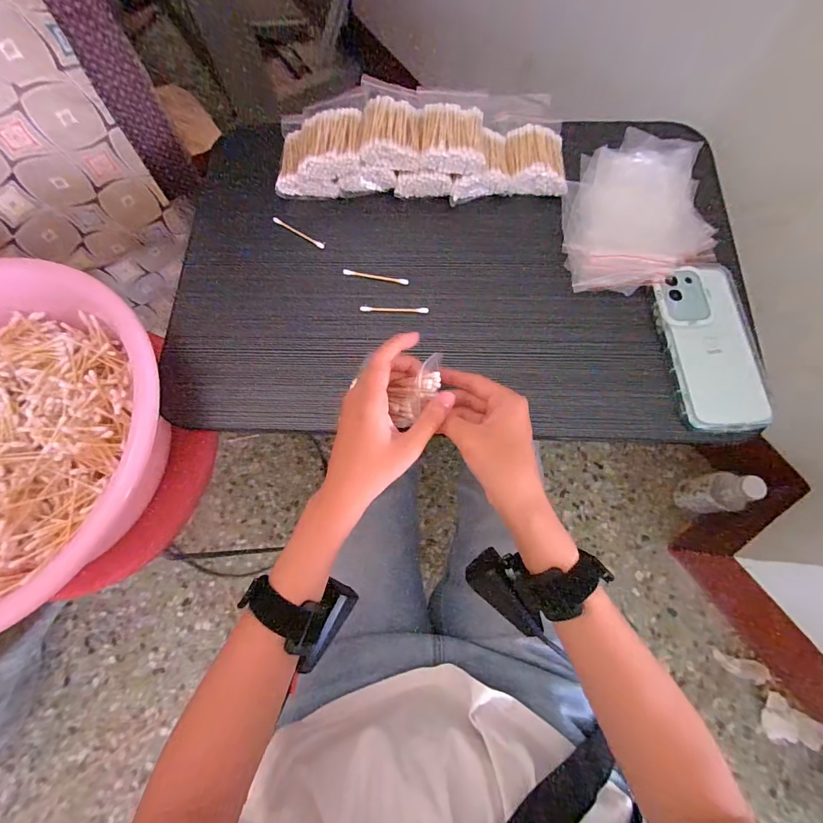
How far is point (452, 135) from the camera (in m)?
0.403
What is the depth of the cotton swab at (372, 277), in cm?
41.6
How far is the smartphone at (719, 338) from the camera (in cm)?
37.1
